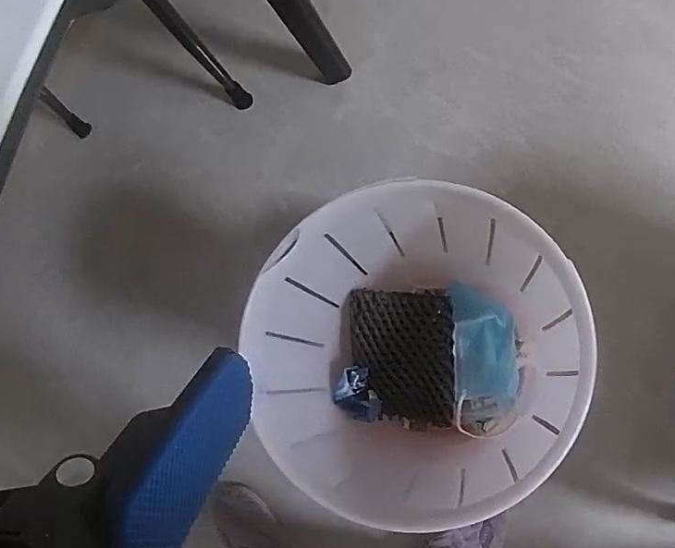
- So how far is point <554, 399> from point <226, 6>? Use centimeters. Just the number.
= 111.2
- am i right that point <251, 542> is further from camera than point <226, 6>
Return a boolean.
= False
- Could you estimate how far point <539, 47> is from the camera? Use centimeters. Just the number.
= 95.3
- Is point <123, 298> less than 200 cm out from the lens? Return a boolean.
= True
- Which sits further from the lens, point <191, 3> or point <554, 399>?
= point <191, 3>
